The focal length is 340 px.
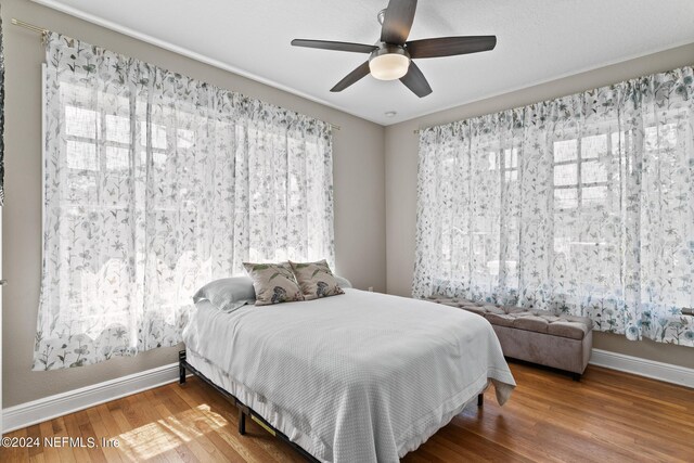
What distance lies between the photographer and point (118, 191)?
2535 mm

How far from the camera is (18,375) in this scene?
7.29 ft

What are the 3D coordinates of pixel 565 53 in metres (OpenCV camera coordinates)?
(1.92, -1.56, 2.97)

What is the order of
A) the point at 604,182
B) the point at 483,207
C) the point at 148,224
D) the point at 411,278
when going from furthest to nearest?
the point at 411,278 → the point at 483,207 → the point at 604,182 → the point at 148,224

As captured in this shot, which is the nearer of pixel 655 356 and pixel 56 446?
pixel 56 446

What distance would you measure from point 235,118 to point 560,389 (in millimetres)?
3715

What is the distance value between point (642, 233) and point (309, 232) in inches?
124

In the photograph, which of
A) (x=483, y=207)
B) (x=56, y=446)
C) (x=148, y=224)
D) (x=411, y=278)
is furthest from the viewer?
(x=411, y=278)

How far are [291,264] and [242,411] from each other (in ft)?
4.51

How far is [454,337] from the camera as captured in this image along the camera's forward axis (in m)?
2.04

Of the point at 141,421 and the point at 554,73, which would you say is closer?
the point at 141,421

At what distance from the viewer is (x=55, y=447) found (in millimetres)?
2029

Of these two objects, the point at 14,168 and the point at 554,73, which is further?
the point at 554,73

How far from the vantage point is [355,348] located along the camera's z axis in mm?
1750

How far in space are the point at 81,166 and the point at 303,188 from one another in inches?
77.5

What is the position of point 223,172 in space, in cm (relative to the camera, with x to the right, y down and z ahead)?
(-114, -54, 313)

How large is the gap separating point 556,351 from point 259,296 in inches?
103

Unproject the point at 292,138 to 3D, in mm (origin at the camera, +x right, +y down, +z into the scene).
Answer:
(-602, -1026, 3719)

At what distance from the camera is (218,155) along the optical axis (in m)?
3.11

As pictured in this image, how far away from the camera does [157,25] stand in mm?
2570

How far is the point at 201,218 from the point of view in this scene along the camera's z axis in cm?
297

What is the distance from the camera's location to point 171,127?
9.27 feet

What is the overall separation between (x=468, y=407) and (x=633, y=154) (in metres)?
2.62
